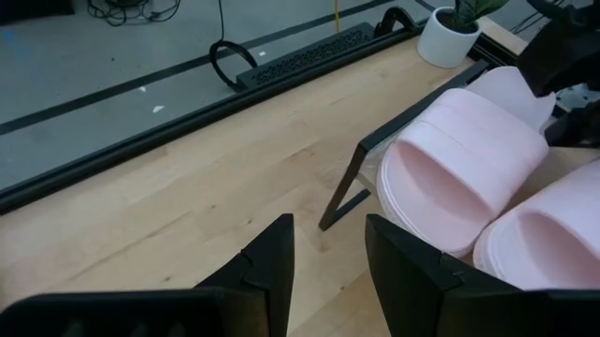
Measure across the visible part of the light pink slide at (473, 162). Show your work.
Real size ≈ 8.9 cm
Opposite edges: (416, 118), (513, 194)
Apparent size = √((513 − 416)² + (194 − 118)²) = 123 px
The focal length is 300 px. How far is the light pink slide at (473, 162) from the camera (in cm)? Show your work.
Distance from the camera = focal length × real size / apparent size = 300 × 8.9 / 123 = 21.7 cm
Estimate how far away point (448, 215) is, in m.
0.227
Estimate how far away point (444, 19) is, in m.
0.593
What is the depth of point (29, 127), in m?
1.390
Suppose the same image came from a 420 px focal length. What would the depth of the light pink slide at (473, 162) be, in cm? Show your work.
Distance from the camera = focal length × real size / apparent size = 420 × 8.9 / 123 = 30.4 cm
